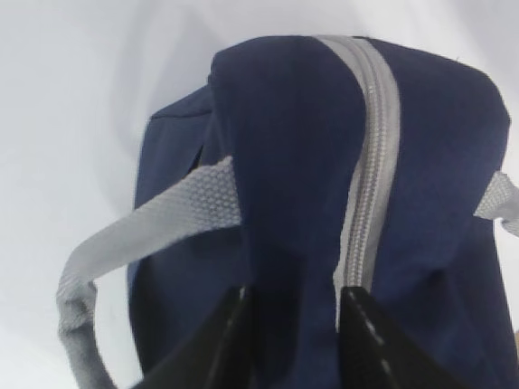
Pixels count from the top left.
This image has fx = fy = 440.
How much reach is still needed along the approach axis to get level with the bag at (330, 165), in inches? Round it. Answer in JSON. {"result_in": 1}
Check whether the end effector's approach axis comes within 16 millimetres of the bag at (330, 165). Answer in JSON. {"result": false}
